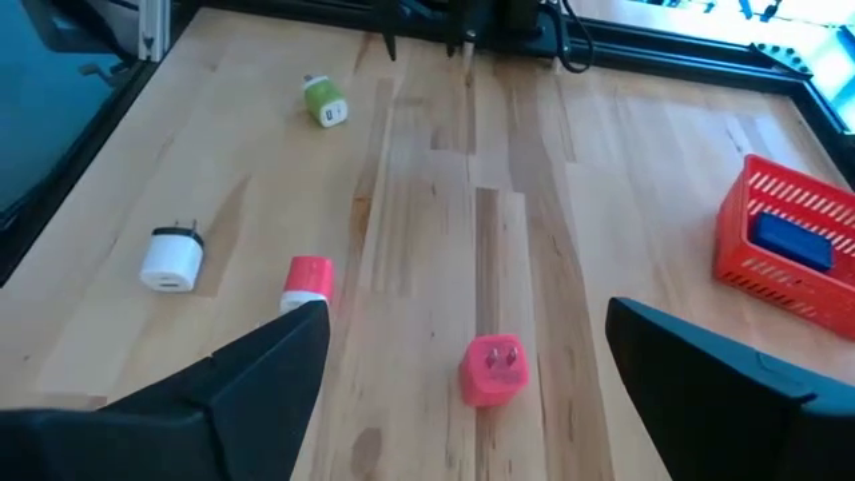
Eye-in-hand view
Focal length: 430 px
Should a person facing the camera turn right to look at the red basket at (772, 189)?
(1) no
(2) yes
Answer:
(1)
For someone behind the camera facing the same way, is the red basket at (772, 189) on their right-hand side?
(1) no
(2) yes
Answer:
(2)
